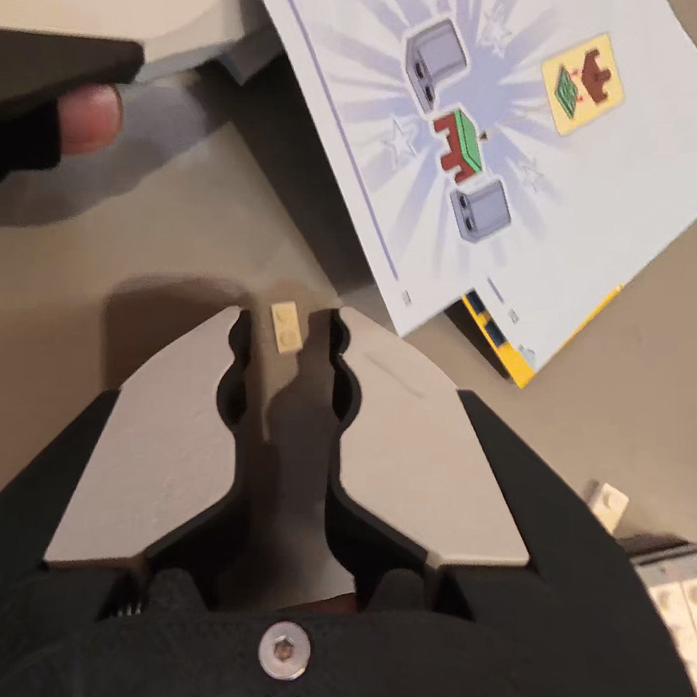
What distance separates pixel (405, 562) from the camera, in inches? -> 2.6 in
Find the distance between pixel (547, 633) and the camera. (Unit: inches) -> 2.3 in
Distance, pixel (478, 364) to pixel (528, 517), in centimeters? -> 8.5 cm
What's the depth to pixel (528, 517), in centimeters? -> 7.3 cm
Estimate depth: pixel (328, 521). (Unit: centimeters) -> 7.8 cm
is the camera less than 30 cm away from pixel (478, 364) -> Yes
